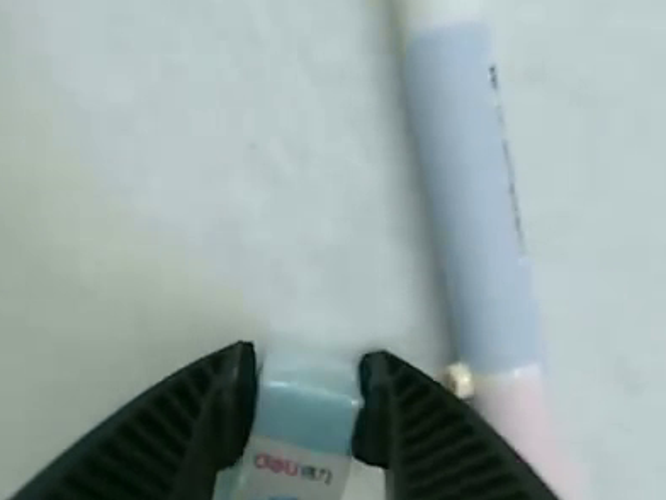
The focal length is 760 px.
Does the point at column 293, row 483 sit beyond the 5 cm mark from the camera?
Yes
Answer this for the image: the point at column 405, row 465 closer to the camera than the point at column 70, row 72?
Yes
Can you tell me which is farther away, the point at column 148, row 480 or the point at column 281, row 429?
point at column 281, row 429
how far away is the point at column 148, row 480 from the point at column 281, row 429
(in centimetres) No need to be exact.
3
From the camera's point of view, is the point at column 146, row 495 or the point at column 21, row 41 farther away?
point at column 21, row 41
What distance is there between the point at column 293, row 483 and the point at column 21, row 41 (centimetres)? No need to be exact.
9
